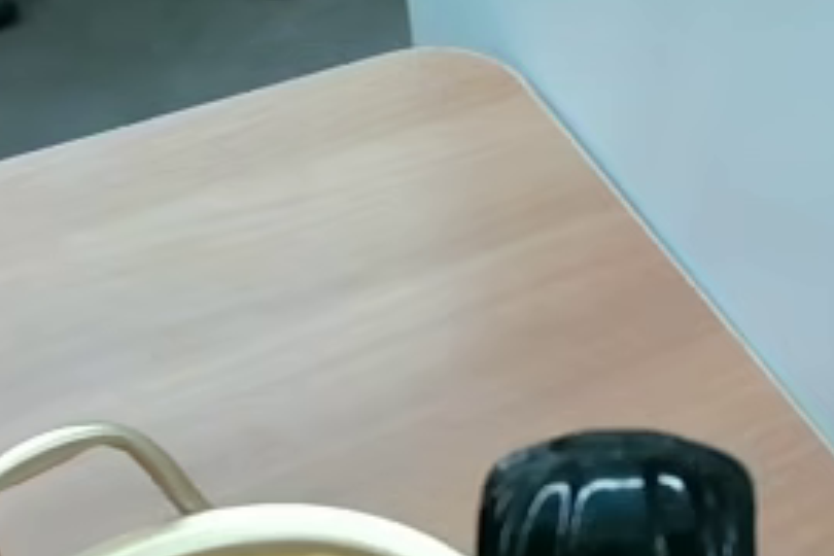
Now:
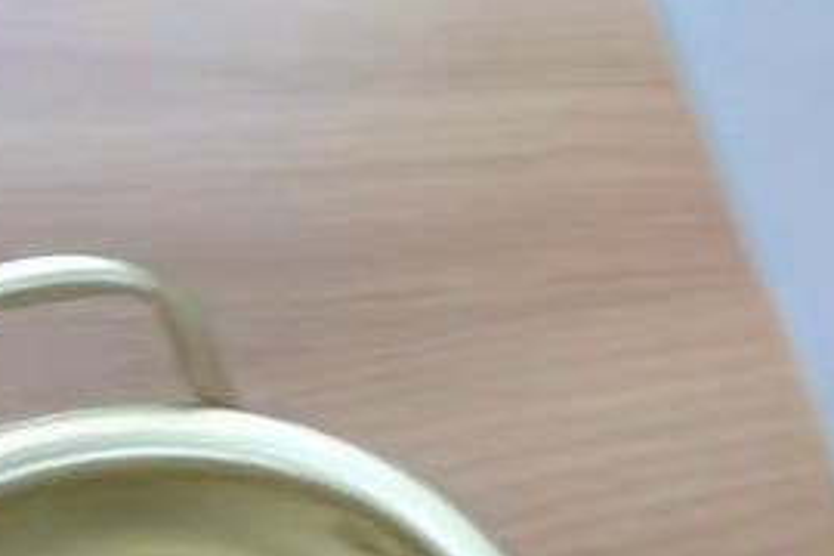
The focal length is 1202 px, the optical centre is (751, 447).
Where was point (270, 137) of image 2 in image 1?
[305, 341]
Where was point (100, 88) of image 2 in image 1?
[174, 347]
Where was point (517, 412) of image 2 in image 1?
hidden
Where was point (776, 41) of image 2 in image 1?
[663, 129]
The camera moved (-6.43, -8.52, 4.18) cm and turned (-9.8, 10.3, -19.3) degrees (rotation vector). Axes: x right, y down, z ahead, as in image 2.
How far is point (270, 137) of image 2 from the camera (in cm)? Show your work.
Match in image 1: (305, 341)
Lens distortion: small
With the camera's turn undone = (305, 341) rotated by (9.8, -10.3, 19.3) degrees = (124, -89)
Disparity in y = -89 - 137 = -226 px
Pixels from centre = -89 - 447 = -536 px
Depth = (focal length * move down - pixels from centre * move ahead) / disparity = (1202 * (-8.52) - (-536) * 4.18) / (-226) = (-10241.04 - (-2240.48)) / (-226) = -8000.56 / (-226) = 35.4 cm
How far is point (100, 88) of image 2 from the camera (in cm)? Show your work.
Match in image 1: (174, 347)
Lens distortion: too large to triangulate
Estimated depth ≈ 33.7 cm
